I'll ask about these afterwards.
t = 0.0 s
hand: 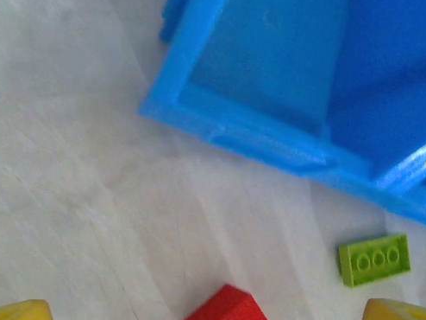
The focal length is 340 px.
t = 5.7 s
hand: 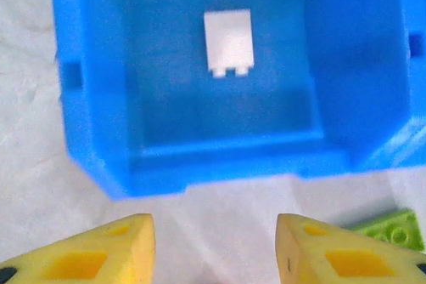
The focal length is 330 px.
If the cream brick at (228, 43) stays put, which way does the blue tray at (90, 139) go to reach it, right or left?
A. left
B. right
B

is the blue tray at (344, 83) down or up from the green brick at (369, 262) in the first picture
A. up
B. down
A

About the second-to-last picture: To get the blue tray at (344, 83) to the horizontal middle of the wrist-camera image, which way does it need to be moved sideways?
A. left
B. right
A

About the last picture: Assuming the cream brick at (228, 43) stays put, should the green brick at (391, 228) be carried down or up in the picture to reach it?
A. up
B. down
A

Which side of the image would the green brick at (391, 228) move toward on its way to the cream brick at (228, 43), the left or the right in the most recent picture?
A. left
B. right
A

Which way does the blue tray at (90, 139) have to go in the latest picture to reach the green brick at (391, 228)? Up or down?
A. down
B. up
A

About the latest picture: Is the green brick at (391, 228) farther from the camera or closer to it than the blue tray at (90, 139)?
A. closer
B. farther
B

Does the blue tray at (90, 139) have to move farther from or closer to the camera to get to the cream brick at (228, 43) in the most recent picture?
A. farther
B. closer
A

